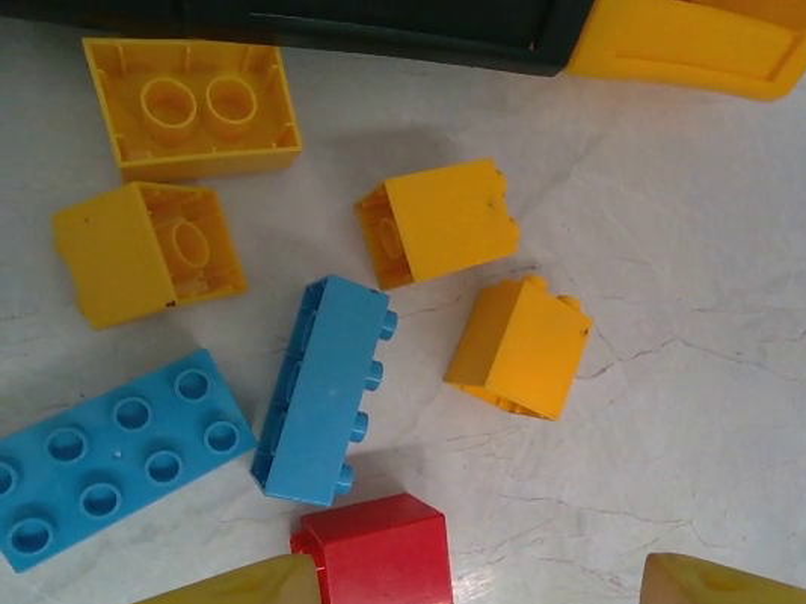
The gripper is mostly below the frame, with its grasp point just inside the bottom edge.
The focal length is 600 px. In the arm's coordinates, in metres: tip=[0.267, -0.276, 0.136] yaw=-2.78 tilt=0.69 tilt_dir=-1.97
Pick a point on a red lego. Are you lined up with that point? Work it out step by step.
Red lego: pixel (381, 550)
Going straight down, the gripper lands at: (326, 496)
Error right in the image ~ 0.016 m
Error up in the image ~ -0.018 m
Image right, in the arm's axes = (cos(yaw), sin(yaw)) = (cos(-2.78), sin(-2.78)) = (-0.935, -0.354)
Image up, in the arm's axes = (-sin(yaw), cos(yaw)) = (0.354, -0.935)
Move = error right * image right + error up * image up = 0.016 * (-0.935, -0.354) + (-0.018) * (0.354, -0.935) = (-0.021, 0.011) m
Goal = tip + move = (0.267, -0.276) + (-0.021, 0.011) = (0.246, -0.265) m
Distance to move = sqrt((-0.021)**2 + 0.011**2) = 0.024 m
Lined up (within 0.02 m)? 0.024 >= 0.02, so no
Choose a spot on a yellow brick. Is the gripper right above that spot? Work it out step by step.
Yellow brick: pixel (524, 337)
Going straight down, the gripper lands at: (326, 496)
Error right in the image ~ 0.065 m
Error up in the image ~ 0.046 m
Image right, in the arm's axes = (cos(yaw), sin(yaw)) = (cos(-2.78), sin(-2.78)) = (-0.935, -0.354)
Image up, in the arm's axes = (-sin(yaw), cos(yaw)) = (0.354, -0.935)
Move = error right * image right + error up * image up = 0.065 * (-0.935, -0.354) + 0.046 * (0.354, -0.935) = (-0.044, -0.066) m
Goal = tip + move = (0.267, -0.276) + (-0.044, -0.066) = (0.223, -0.342) m
Distance to move = sqrt((-0.044)**2 + (-0.066)**2) = 0.079 m
Lined up (within 0.02 m)? 0.079 >= 0.02, so no
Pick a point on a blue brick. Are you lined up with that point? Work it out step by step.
Blue brick: pixel (85, 467)
Going straight down, the gripper lands at: (326, 496)
Error right in the image ~ -0.059 m
Error up in the image ~ 0.011 m
Image right, in the arm's axes = (cos(yaw), sin(yaw)) = (cos(-2.78), sin(-2.78)) = (-0.935, -0.354)
Image up, in the arm's axes = (-sin(yaw), cos(yaw)) = (0.354, -0.935)
Move = error right * image right + error up * image up = -0.059 * (-0.935, -0.354) + 0.011 * (0.354, -0.935) = (0.059, 0.011) m
Goal = tip + move = (0.267, -0.276) + (0.059, 0.011) = (0.326, -0.265) m
Distance to move = sqrt(0.059**2 + 0.011**2) = 0.060 m
Lined up (within 0.02 m)? 0.060 >= 0.02, so no
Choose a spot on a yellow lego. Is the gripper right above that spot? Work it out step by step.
Yellow lego: pixel (433, 224)
Going straight down, the gripper lands at: (326, 496)
Error right in the image ~ 0.031 m
Error up in the image ~ 0.080 m
Image right, in the arm's axes = (cos(yaw), sin(yaw)) = (cos(-2.78), sin(-2.78)) = (-0.935, -0.354)
Image up, in the arm's axes = (-sin(yaw), cos(yaw)) = (0.354, -0.935)
Move = error right * image right + error up * image up = 0.031 * (-0.935, -0.354) + 0.080 * (0.354, -0.935) = (-0.001, -0.086) m
Goal = tip + move = (0.267, -0.276) + (-0.001, -0.086) = (0.266, -0.362) m
Distance to move = sqrt((-0.001)**2 + (-0.086)**2) = 0.086 m
Lined up (within 0.02 m)? 0.086 >= 0.02, so no
